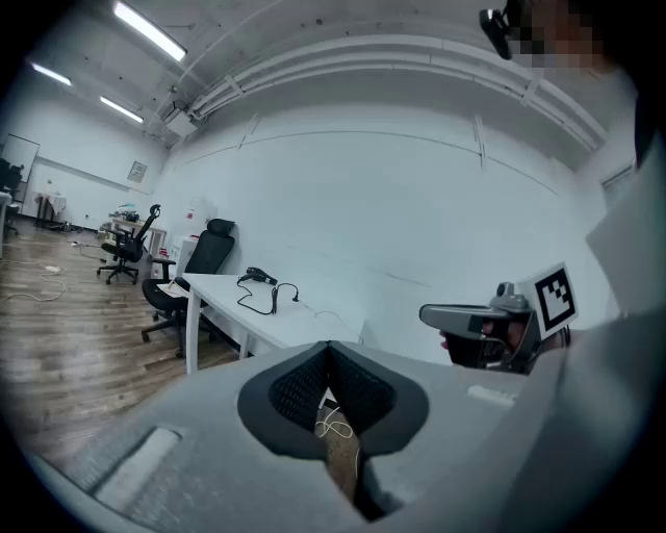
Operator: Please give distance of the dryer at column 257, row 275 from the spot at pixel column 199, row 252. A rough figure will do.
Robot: Roughly 83 cm in a straight line.
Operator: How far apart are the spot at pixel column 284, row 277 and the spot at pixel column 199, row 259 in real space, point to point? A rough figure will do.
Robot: Close to 92 cm.
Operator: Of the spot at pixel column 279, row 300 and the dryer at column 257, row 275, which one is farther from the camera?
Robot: The dryer at column 257, row 275 is further.
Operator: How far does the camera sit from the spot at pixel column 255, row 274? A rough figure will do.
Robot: Roughly 104 cm from the viewpoint.
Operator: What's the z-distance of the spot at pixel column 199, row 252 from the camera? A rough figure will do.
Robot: 127 cm or so.
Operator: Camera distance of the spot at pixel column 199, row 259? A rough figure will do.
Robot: It's about 124 cm away.
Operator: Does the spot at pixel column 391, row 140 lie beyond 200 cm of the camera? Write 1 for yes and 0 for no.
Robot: 0
